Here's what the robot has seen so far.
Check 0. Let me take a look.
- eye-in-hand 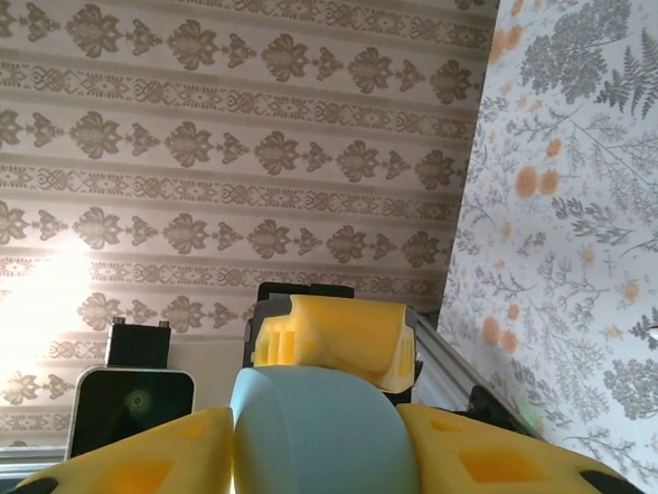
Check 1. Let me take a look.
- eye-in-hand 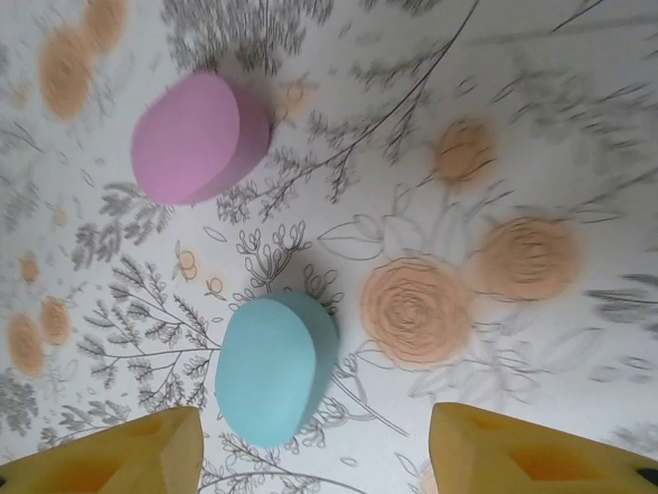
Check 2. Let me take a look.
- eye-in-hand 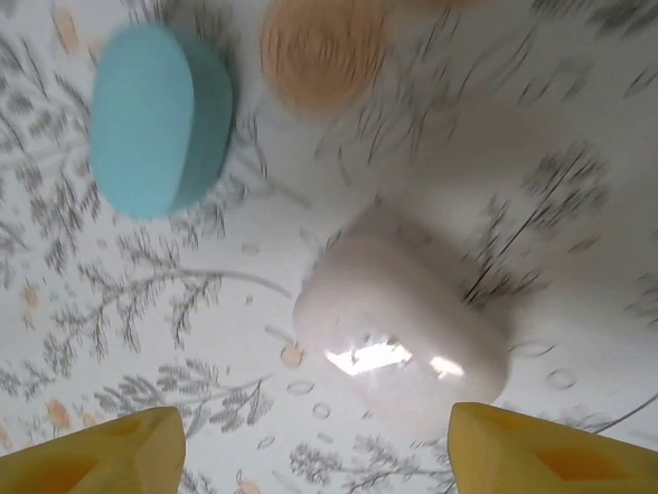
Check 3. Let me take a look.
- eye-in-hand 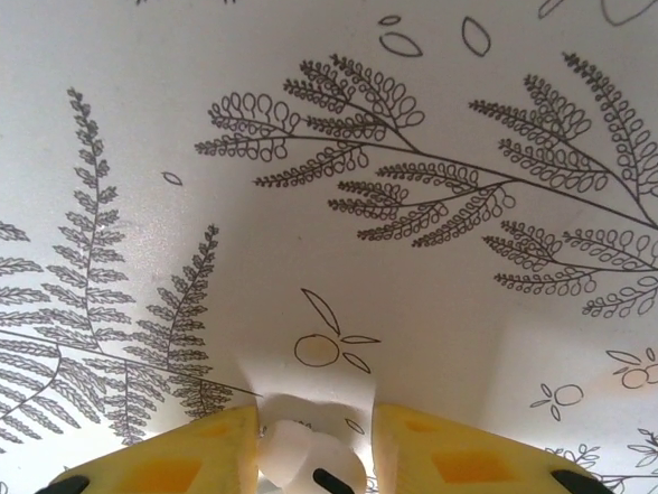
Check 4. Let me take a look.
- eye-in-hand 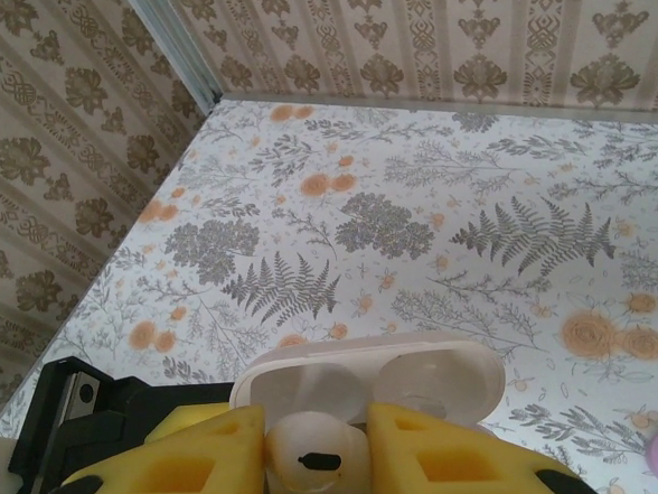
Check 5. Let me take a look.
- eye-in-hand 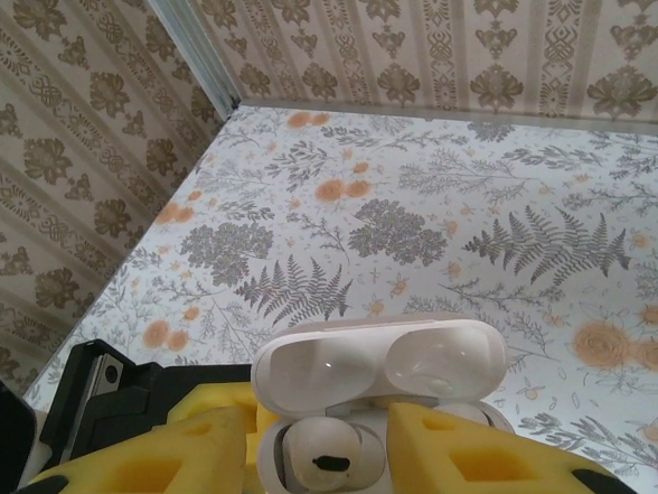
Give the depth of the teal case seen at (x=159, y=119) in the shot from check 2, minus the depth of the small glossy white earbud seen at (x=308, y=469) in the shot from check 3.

4 cm

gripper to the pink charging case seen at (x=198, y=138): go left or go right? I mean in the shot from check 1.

left

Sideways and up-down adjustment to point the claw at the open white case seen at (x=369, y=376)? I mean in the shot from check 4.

1 cm right and 1 cm up

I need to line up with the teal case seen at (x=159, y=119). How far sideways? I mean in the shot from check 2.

4 cm left

